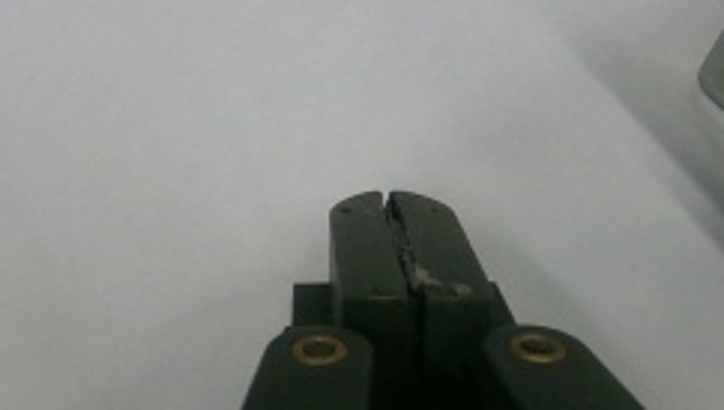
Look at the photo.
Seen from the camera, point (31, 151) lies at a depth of 12.7 cm.
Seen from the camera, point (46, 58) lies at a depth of 13.7 cm.
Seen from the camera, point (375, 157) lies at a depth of 12.0 cm.
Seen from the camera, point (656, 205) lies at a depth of 11.2 cm.
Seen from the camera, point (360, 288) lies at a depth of 7.7 cm.
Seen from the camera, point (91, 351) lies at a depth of 10.7 cm.
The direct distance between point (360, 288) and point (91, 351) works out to 5.6 cm.
